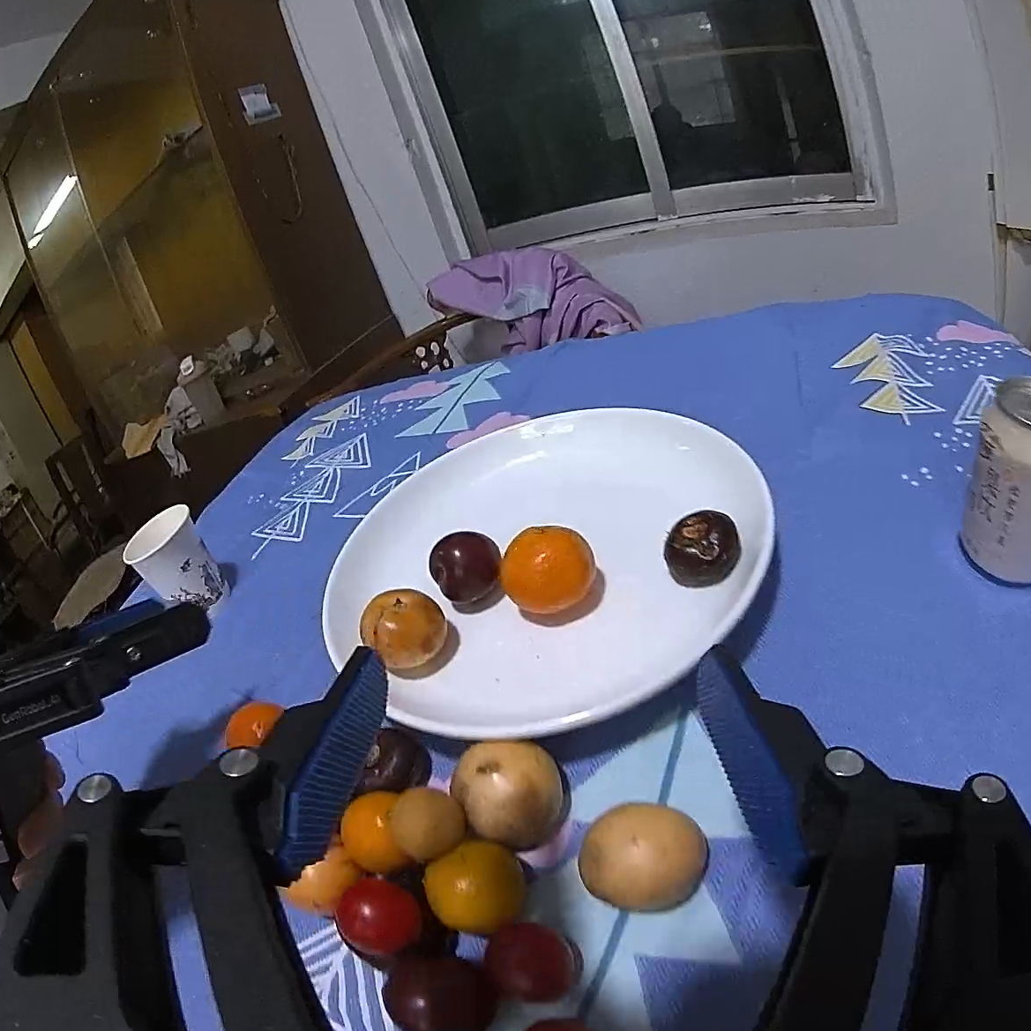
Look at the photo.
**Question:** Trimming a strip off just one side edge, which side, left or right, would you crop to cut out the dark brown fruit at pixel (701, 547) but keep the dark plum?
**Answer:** right

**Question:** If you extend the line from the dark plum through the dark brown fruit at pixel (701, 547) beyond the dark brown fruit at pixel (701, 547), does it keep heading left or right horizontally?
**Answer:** right

